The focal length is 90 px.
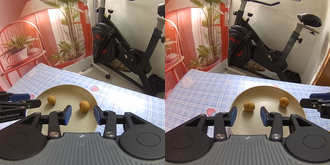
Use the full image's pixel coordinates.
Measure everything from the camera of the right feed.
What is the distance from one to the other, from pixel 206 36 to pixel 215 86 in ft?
1.92

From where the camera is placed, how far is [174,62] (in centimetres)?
50.4

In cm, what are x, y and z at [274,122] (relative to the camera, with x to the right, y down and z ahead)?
(2.6, 3.8, 8.2)

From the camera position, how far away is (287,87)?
1.075 ft

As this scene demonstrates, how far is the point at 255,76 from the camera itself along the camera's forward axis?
1175 millimetres

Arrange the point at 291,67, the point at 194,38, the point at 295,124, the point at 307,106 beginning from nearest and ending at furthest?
1. the point at 295,124
2. the point at 307,106
3. the point at 194,38
4. the point at 291,67

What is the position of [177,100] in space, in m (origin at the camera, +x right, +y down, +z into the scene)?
(-0.227, 0.055, 0.243)

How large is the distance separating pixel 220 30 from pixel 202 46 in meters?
0.22

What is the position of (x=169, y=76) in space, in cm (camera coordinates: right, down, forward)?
(-55.4, -4.7, 50.3)

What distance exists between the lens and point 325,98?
14.9cm

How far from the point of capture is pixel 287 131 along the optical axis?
0.645ft

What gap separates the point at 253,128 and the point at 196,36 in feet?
2.37

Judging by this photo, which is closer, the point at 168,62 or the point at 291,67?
the point at 168,62

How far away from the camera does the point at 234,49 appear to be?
1.03 meters

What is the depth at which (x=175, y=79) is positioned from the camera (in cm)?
55.4

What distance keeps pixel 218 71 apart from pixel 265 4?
3.025ft

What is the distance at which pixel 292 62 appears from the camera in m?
1.08

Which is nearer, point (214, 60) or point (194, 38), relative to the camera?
point (194, 38)

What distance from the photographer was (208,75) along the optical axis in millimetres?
350

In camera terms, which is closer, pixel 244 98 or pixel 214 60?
pixel 244 98

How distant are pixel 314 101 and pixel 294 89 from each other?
0.19m

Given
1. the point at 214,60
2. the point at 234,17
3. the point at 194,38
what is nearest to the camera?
the point at 194,38

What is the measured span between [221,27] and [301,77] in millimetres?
1106
